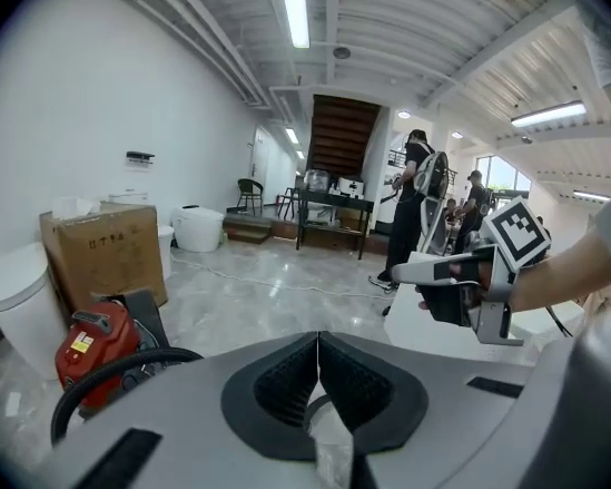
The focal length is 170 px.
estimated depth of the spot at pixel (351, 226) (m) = 2.8
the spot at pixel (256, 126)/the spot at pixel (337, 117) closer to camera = spot at pixel (337, 117)
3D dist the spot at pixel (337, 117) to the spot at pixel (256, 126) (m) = 1.8
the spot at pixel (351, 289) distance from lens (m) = 1.5
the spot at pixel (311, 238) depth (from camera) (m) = 2.8
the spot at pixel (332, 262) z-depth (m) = 2.2
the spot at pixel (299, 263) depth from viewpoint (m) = 2.0
